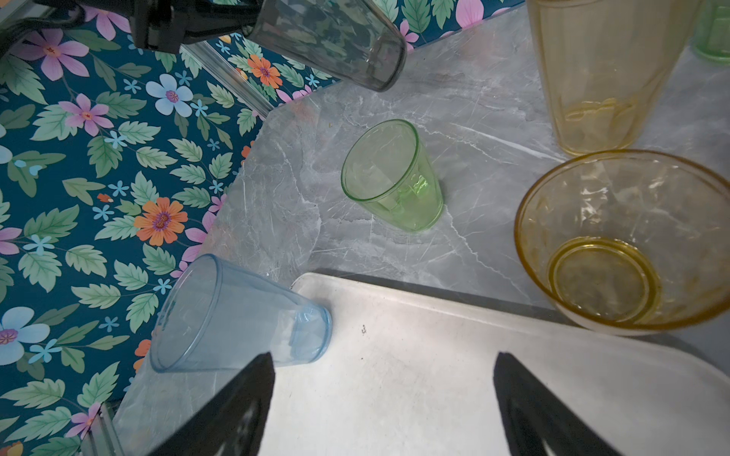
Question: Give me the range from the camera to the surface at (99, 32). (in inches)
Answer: It's roughly 20.2 in from the lens.

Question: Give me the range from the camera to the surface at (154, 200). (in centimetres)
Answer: Somewhere near 58.5 cm.

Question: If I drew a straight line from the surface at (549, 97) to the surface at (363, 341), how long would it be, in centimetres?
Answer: 25.9 cm

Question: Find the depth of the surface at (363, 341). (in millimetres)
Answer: 262 mm or so.

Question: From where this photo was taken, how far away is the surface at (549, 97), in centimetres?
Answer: 19.4 cm or so.

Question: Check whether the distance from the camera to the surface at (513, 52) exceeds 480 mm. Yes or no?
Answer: no

